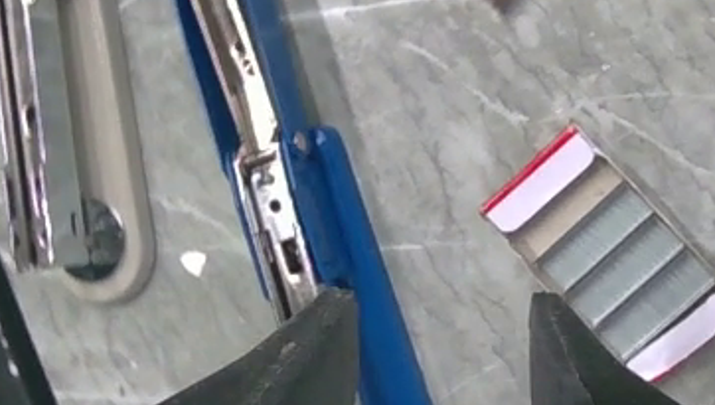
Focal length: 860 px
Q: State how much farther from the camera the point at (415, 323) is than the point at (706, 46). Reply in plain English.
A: Something like 36 millimetres.
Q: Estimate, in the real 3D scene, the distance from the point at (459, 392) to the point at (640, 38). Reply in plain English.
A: Best guess: 119 millimetres.
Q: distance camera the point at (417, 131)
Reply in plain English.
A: I'd estimate 265 millimetres.
